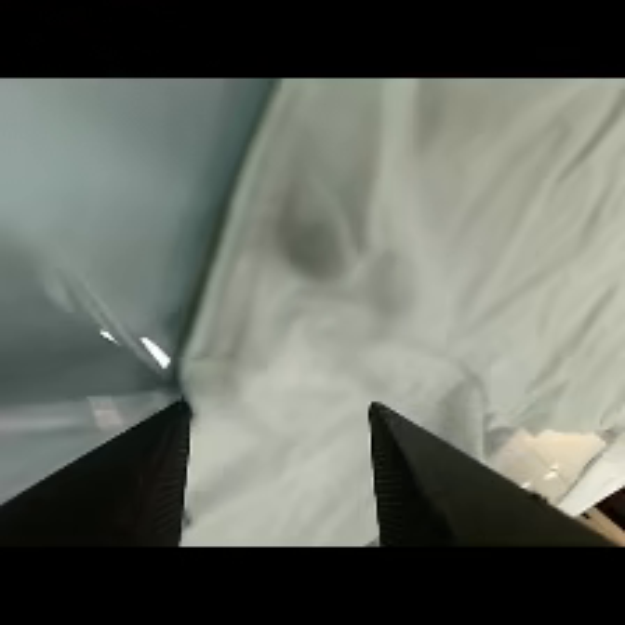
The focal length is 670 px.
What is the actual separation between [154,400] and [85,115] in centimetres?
8.1

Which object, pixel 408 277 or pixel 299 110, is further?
pixel 408 277

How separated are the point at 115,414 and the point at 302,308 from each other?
0.059 meters

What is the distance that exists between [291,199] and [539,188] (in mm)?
117

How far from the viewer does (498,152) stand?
0.670 feet

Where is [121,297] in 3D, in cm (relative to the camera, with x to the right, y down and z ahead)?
(-3.7, -0.6, 14.5)

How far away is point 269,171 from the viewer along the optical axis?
0.492 feet

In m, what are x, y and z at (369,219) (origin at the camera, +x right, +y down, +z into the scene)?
(0.021, -0.029, 0.184)

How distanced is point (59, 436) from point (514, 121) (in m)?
0.155

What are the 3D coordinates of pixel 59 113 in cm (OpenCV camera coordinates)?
(-3.9, -3.5, 11.2)

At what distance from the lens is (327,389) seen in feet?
0.750

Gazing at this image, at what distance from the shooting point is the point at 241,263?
162 millimetres

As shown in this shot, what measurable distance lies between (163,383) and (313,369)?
58 mm

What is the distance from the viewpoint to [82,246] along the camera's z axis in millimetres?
131

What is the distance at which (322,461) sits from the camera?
263 mm

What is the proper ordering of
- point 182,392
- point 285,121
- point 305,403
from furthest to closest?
point 305,403
point 182,392
point 285,121

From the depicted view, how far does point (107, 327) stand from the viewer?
0.486 feet

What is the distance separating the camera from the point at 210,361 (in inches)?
7.03

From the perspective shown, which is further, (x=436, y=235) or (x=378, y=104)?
(x=436, y=235)

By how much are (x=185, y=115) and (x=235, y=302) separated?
2.17 inches

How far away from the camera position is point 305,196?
162 millimetres

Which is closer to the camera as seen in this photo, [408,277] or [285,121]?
[285,121]

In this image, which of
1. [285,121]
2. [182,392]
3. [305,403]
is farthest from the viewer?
[305,403]
